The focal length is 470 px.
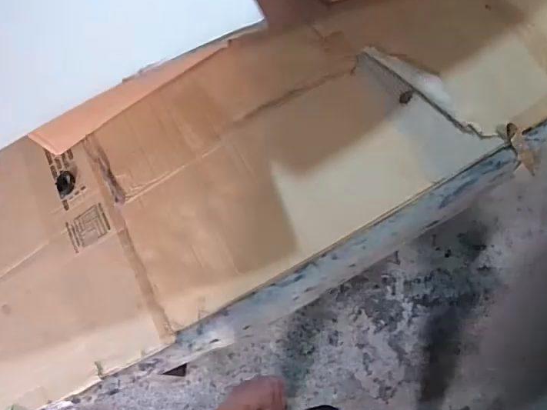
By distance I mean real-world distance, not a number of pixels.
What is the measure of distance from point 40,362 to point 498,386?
1169mm

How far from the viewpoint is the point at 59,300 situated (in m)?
0.656

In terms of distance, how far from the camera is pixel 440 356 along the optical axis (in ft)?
4.051

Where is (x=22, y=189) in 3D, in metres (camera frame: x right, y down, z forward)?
(-0.432, -0.037, 0.740)

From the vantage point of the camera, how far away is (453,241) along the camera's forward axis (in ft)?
4.376

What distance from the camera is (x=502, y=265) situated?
4.184 ft

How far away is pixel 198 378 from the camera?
1346 mm

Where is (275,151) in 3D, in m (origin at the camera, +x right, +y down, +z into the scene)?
(0.004, -0.075, 0.671)

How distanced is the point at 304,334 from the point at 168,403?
1.533 ft

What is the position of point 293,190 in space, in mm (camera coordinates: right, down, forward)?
(27, -20, 649)

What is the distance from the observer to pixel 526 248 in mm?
1245

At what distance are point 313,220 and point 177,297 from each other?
0.212 m

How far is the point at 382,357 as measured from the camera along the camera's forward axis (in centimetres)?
128.4

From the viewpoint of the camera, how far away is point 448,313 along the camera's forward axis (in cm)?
128.9

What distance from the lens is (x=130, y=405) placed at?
1335 millimetres

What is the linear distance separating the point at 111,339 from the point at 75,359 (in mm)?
70
